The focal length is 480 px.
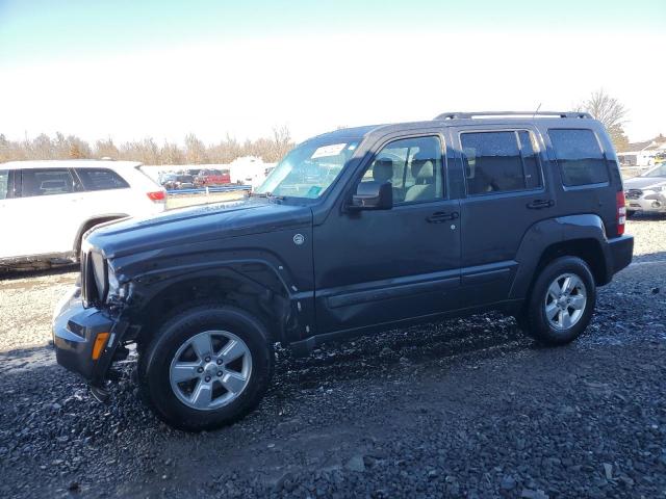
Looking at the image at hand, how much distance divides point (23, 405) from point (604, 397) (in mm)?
4197

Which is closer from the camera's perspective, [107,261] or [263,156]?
[107,261]

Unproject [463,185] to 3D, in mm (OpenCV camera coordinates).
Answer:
(1062, -520, 3896)

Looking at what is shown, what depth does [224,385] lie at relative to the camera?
316cm

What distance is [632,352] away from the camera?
410 centimetres

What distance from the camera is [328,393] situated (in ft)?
11.8

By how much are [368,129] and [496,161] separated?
1139mm

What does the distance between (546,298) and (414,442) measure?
2070 mm

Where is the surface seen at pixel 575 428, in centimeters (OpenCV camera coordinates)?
(151, 112, 299)

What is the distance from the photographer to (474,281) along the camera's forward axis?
12.9 ft

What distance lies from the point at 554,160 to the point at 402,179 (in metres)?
1.53

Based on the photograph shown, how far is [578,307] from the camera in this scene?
438cm

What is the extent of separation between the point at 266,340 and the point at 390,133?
1.85 meters

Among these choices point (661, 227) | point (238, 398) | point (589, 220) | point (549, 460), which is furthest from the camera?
point (661, 227)

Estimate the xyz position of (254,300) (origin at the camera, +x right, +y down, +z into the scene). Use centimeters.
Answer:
(-55, 36, 333)

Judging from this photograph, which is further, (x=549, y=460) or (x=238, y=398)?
(x=238, y=398)

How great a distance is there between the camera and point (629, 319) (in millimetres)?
4930

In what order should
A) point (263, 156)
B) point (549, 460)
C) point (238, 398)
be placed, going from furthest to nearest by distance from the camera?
point (263, 156)
point (238, 398)
point (549, 460)

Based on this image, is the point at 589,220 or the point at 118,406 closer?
the point at 118,406

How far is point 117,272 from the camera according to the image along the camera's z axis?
2.91 meters

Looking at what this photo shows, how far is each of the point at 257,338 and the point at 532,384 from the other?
209 centimetres

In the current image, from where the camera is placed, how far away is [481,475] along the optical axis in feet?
8.49

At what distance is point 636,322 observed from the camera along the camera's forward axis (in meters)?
4.83
